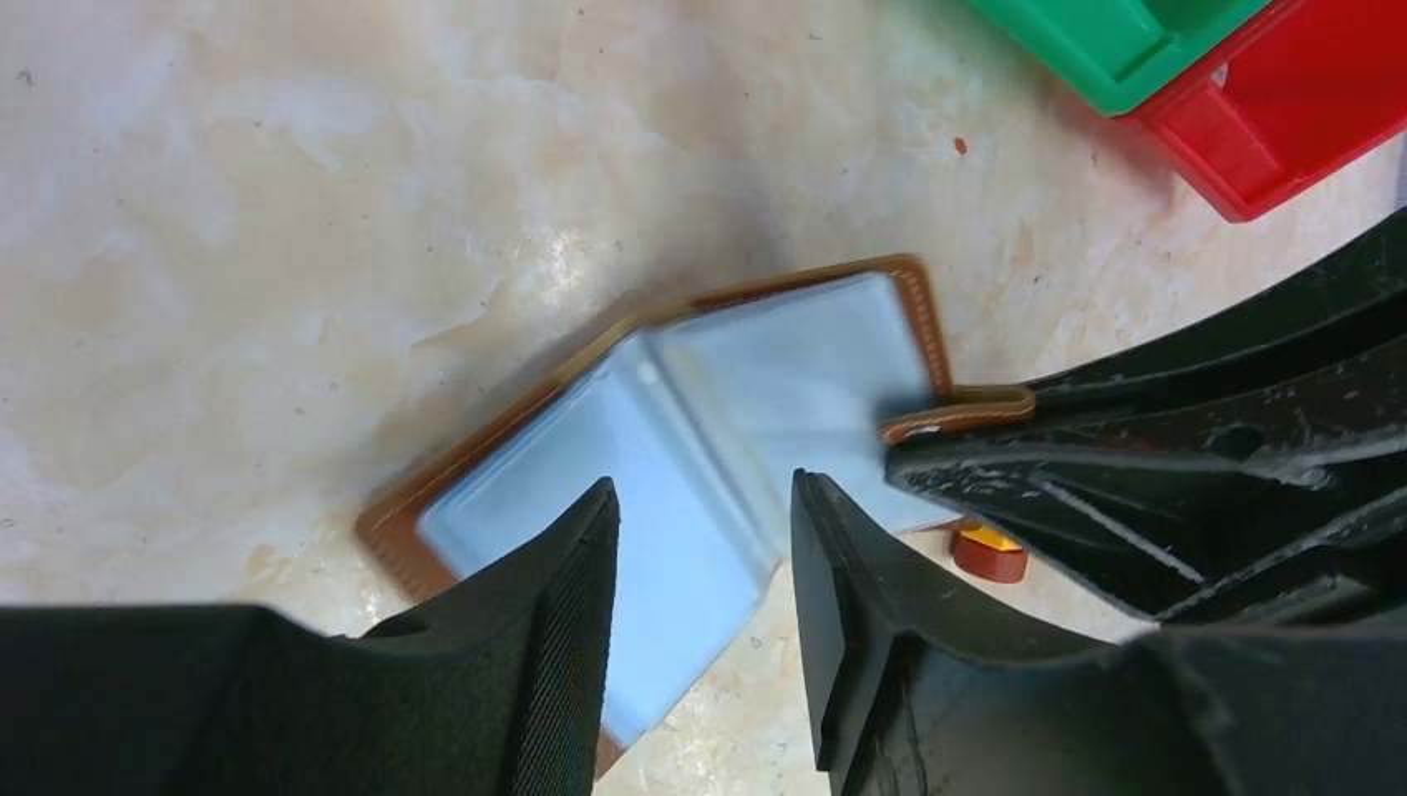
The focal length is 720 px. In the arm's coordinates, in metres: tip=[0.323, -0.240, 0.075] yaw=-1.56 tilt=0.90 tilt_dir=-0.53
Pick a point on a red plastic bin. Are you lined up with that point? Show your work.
Red plastic bin: pixel (1286, 100)
Spot straight below the gripper: (618, 452)
Gap right in the picture: about 0.306 m
Gap up in the picture: about 0.128 m
Picture right, in the arm's axes = (cos(yaw), sin(yaw)) = (cos(-1.56), sin(-1.56)) = (0.011, -1.000)
Picture up, in the arm's axes = (-sin(yaw), cos(yaw)) = (1.000, 0.011)
Move = gap right * picture right + gap up * picture up = 0.306 * (0.011, -1.000) + 0.128 * (1.000, 0.011) = (0.131, -0.305) m
New position = tip + move = (0.323, -0.240) + (0.131, -0.305) = (0.454, -0.545) m
Length of the move = sqrt(0.131^2 + (-0.305)^2) = 0.332 m
Lined up (within 0.02 m)? 0.332 >= 0.02, so no
